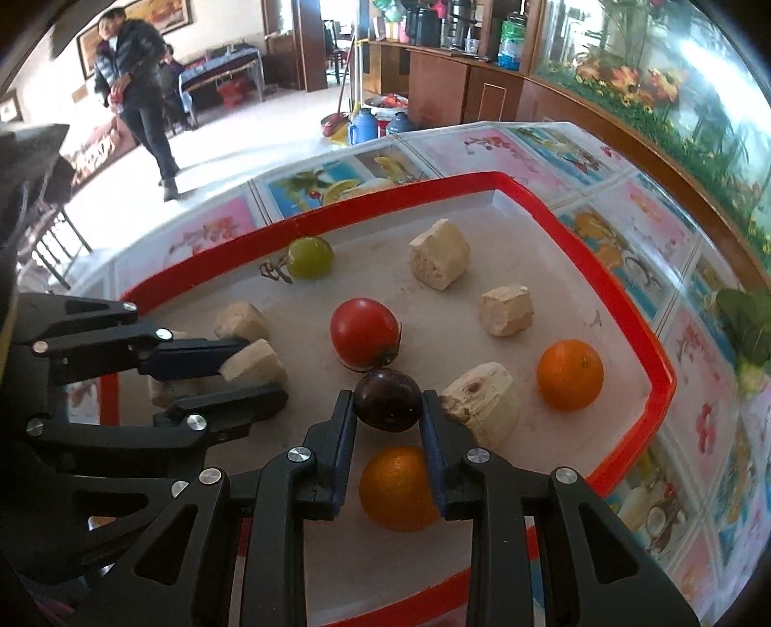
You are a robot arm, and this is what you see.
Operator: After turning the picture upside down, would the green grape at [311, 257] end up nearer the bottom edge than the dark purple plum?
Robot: yes
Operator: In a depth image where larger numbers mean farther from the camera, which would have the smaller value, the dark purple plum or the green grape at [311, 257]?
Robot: the dark purple plum
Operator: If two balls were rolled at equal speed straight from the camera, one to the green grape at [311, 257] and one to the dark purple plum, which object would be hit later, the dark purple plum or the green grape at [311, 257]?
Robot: the green grape
